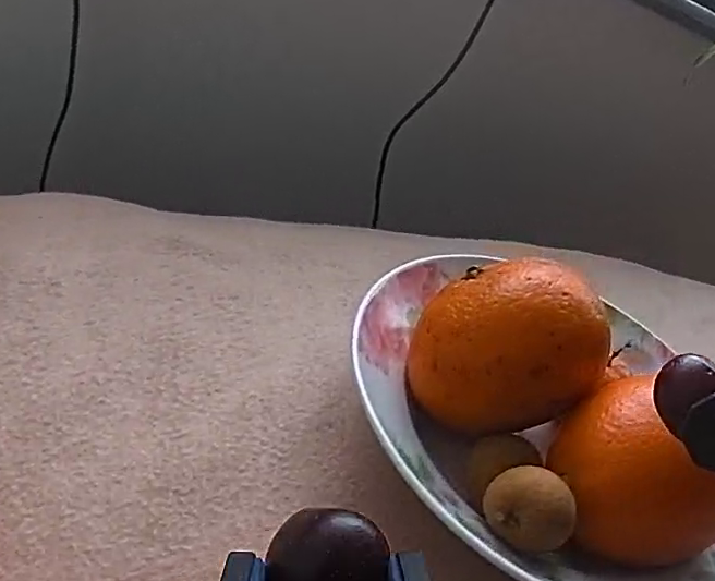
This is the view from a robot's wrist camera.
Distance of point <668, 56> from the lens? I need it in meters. Point <668, 56> sits about 0.513 m away.
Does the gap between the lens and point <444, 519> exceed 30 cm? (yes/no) No
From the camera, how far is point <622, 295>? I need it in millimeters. Somewhere near 397 mm.
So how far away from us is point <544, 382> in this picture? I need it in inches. 8.0 in.
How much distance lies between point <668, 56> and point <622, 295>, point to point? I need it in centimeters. That's roughly 26.1 cm.
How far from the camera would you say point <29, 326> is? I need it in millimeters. Roughly 222 mm.
